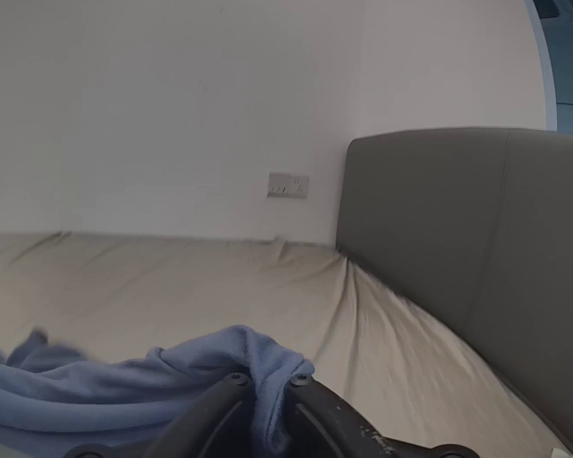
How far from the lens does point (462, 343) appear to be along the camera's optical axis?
0.43 meters

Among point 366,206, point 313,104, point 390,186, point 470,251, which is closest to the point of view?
point 470,251

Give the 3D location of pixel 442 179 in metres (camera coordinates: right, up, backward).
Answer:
(0.396, 0.135, -0.546)

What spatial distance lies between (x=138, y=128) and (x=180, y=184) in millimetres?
298

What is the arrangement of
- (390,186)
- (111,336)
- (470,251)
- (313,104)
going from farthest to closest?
(313,104)
(390,186)
(470,251)
(111,336)

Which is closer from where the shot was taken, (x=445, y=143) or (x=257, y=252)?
(x=445, y=143)

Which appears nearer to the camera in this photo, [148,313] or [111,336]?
[111,336]

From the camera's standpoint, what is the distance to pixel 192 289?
1.894 ft

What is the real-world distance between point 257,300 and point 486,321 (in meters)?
0.53

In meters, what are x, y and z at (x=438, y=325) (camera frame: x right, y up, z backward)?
(0.381, -0.229, -0.507)

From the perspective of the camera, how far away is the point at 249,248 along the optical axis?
3.096 feet

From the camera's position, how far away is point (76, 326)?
34.3 centimetres

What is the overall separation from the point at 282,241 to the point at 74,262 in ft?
2.70

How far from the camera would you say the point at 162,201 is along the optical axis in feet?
3.04

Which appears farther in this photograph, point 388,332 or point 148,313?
point 388,332

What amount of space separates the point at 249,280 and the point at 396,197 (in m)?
0.52

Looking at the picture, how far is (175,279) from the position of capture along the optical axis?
616mm

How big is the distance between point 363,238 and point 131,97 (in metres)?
1.08

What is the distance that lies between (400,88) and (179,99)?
0.91 meters

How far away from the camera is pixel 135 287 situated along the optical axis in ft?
1.76

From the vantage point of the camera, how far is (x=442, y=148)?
0.54 meters

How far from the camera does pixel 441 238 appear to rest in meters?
0.54

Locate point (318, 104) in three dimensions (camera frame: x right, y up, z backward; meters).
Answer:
(0.140, 0.544, -0.995)
